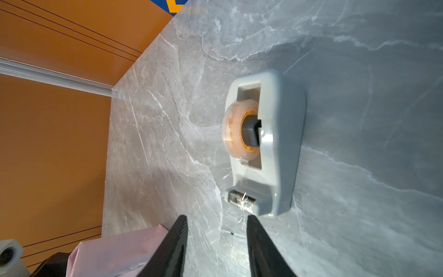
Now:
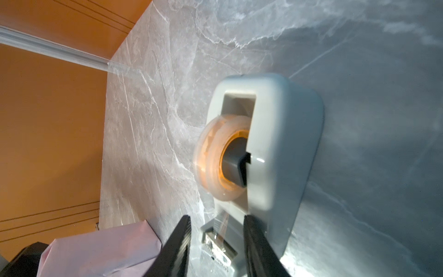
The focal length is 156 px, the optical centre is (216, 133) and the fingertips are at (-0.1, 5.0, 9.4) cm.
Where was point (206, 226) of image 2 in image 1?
[230, 189]
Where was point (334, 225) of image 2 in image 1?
[322, 171]
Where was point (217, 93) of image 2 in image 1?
[232, 87]
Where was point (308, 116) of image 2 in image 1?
[295, 96]
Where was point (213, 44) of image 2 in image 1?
[218, 61]
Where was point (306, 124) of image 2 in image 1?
[295, 101]
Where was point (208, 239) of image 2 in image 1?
[233, 196]
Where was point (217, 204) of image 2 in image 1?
[235, 174]
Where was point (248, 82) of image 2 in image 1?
[254, 76]
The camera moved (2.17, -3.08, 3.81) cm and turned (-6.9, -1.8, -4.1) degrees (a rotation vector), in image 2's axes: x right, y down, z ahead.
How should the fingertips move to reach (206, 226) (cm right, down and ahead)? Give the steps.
In image 1: (230, 189)
Lens distortion: small
With the camera's turn undone = (230, 189) rotated by (6.9, 1.8, 4.1) degrees = (231, 170)
Disparity in y = 170 - 226 = -56 px
Pixels from centre = 170 - 133 = 37 px
Depth = (focal length × move down - pixels from centre × move ahead) / disparity = (156 × (-3.08) - 37 × 3.81) / (-56) = (-480.48 - 140.97) / (-56) = -621.45 / (-56) = 11.1 cm
Right of the camera ≈ -0.7 cm
Down from the camera ≈ 6.2 cm
Offset = (right, down, depth) - fingertips = (-0.7, 6.2, 11.1) - (-0.1, 5.0, 9.4) = (-0.6, 1.2, 1.7) cm
Is that point where the fingertips would close? maybe
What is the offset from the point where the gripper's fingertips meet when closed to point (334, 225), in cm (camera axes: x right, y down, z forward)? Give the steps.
In image 1: (322, 171)
Lens distortion: small
With the camera's turn undone = (322, 171) rotated by (6.9, 1.8, 4.1) degrees = (324, 160)
Disparity in y = 160 - 225 = -65 px
Pixels from centre = 160 - 133 = 27 px
Depth = (focal length × move down - pixels from centre × move ahead) / disparity = (156 × (-3.08) - 27 × 3.81) / (-65) = (-480.48 - 102.87) / (-65) = -583.35 / (-65) = 9.0 cm
Right of the camera ≈ 6.8 cm
Down from the camera ≈ 5.0 cm
Offset = (right, down, depth) - fingertips = (6.8, 5.0, 9.0) - (-0.1, 5.0, 9.4) = (6.9, 0.0, -0.4) cm
Is that point where the fingertips would close? no
